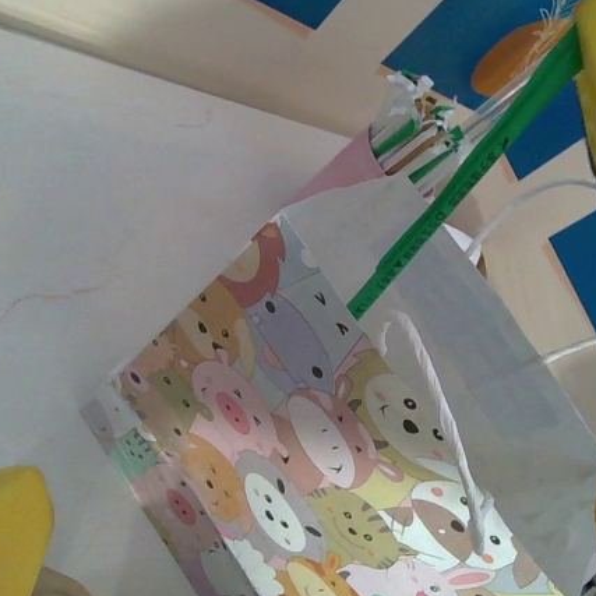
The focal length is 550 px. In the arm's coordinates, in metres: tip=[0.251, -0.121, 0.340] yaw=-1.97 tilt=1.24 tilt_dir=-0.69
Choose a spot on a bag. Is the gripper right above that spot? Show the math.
Bag: at (292, 472)
Where the gripper would land: left of the image
Gap right in the image: about 0.110 m
Gap up in the image: about 0.076 m
Image right, in the arm's axes = (cos(yaw), sin(yaw)) = (cos(-1.97), sin(-1.97)) = (-0.389, -0.921)
Image up, in the arm's axes = (-sin(yaw), cos(yaw)) = (0.921, -0.389)
Move = gap right * image right + gap up * image up = 0.110 * (-0.389, -0.921) + 0.076 * (0.921, -0.389) = (0.027, -0.131) m
Target = tip + move = (0.251, -0.121) + (0.027, -0.131) = (0.278, -0.252) m
Length of the move = sqrt(0.027^2 + (-0.131)^2) = 0.134 m
Lined up (within 0.02 m)? 0.134 >= 0.02, so no
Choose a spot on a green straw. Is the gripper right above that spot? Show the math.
Green straw: at (561, 63)
Where the gripper would land: left of the image
Gap right in the image: about 0.061 m
Gap up in the image: about 0.136 m
Image right, in the arm's axes = (cos(yaw), sin(yaw)) = (cos(-1.97), sin(-1.97)) = (-0.389, -0.921)
Image up, in the arm's axes = (-sin(yaw), cos(yaw)) = (0.921, -0.389)
Move = gap right * image right + gap up * image up = 0.061 * (-0.389, -0.921) + 0.136 * (0.921, -0.389) = (0.102, -0.109) m
Target = tip + move = (0.251, -0.121) + (0.102, -0.109) = (0.353, -0.230) m
Length of the move = sqrt(0.102^2 + (-0.109)^2) = 0.149 m
Lined up (within 0.02 m)? 0.149 >= 0.02, so no
